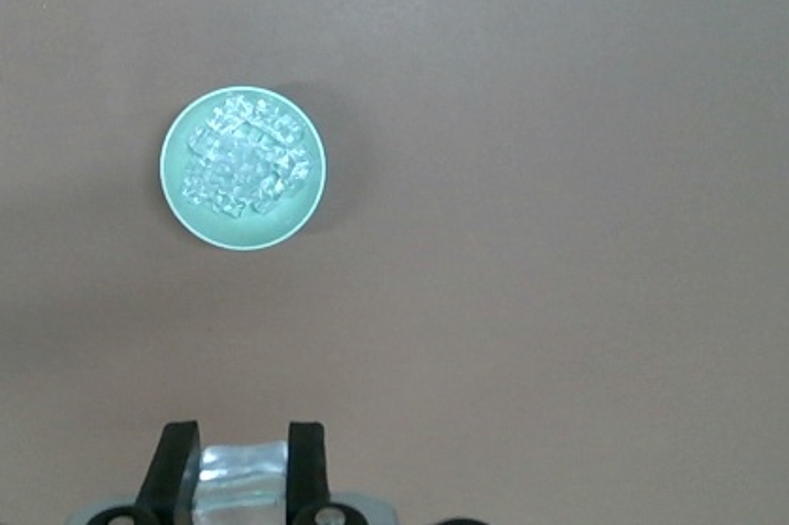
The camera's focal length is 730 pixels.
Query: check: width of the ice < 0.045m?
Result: no
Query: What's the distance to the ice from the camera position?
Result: About 0.618m from the camera.
